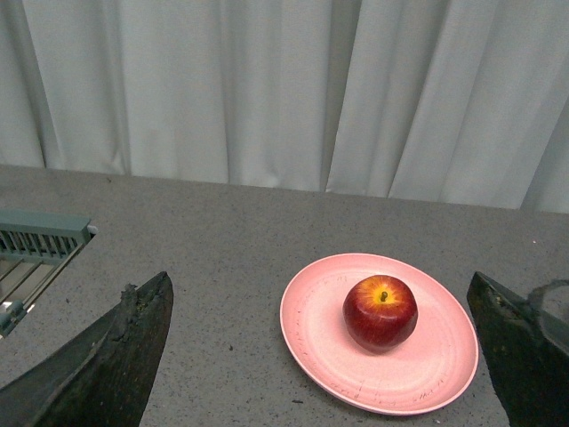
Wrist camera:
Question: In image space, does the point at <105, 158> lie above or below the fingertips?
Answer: above

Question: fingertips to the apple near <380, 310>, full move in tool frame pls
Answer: right 91 mm / down 203 mm / forward 195 mm

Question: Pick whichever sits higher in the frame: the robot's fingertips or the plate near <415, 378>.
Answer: the robot's fingertips

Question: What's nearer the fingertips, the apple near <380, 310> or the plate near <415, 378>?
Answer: apple

